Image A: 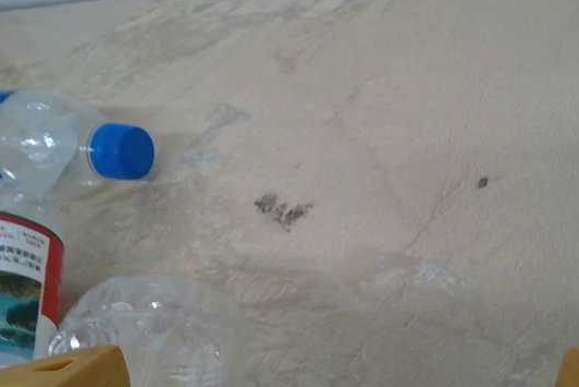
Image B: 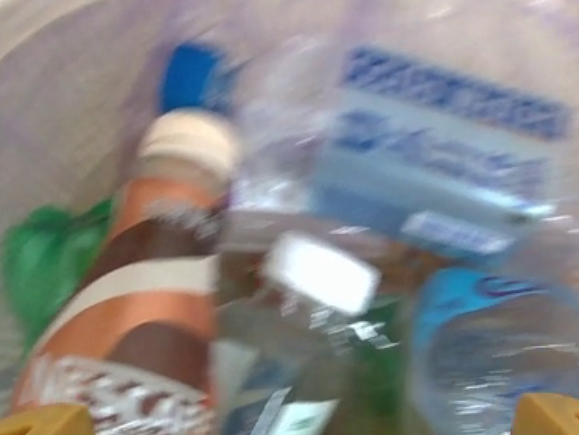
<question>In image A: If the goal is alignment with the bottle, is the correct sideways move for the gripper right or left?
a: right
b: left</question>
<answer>b</answer>
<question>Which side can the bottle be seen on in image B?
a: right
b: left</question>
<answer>b</answer>
